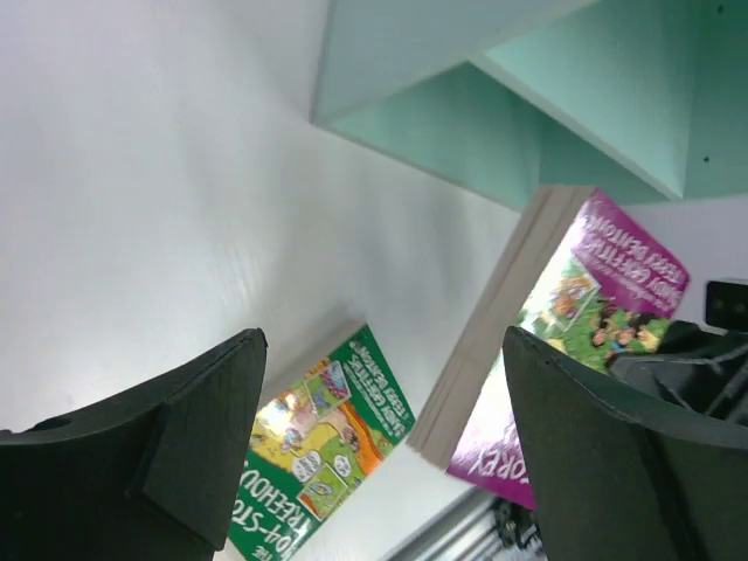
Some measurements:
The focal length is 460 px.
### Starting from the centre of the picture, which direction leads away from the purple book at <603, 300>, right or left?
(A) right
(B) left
B

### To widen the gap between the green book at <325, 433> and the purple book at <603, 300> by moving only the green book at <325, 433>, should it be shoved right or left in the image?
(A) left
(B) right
A

